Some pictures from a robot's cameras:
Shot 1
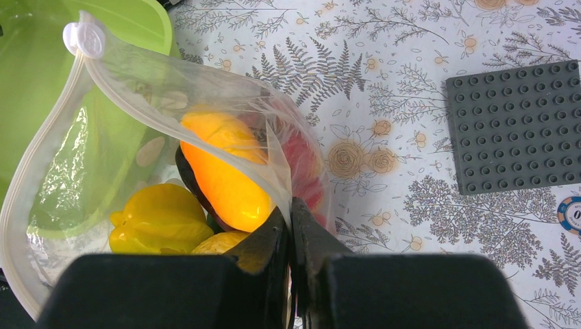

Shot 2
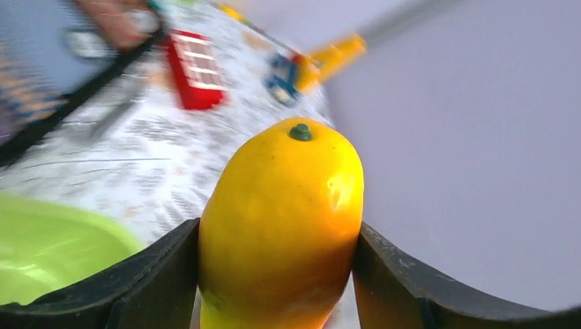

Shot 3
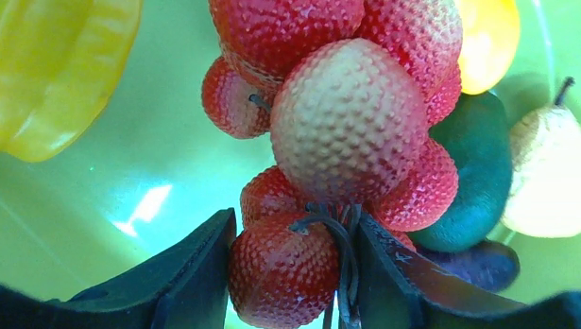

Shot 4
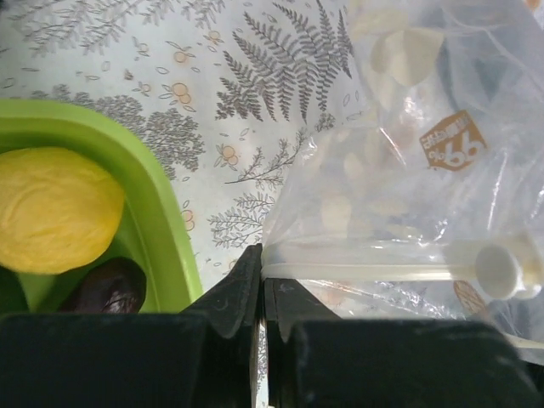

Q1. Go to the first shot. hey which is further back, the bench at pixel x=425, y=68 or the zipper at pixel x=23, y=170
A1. The bench

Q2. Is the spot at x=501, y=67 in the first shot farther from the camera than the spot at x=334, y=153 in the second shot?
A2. Yes

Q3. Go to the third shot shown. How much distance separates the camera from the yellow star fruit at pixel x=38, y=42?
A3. Approx. 132 millimetres

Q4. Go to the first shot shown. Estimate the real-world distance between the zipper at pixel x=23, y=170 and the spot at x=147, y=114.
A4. Approx. 84 millimetres

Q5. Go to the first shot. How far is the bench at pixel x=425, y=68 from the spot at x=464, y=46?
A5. Approx. 53 millimetres

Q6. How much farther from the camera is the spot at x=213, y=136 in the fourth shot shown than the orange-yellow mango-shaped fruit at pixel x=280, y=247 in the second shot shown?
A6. 179 millimetres

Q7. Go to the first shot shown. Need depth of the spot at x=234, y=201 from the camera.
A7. Approx. 198 millimetres

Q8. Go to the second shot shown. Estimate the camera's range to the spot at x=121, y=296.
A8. Approx. 74 millimetres

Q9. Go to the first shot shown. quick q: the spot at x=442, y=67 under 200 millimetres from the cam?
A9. No

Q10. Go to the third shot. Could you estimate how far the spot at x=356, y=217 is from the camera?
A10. Approx. 124 millimetres

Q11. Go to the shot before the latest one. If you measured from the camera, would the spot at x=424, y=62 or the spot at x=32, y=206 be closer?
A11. The spot at x=424, y=62

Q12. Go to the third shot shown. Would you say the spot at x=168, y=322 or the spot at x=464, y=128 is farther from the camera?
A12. The spot at x=464, y=128

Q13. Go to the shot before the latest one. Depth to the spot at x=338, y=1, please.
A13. Approx. 100 millimetres

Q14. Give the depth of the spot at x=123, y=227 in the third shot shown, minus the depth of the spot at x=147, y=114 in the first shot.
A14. 76 millimetres

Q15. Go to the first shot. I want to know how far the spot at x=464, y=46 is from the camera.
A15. Approx. 348 millimetres

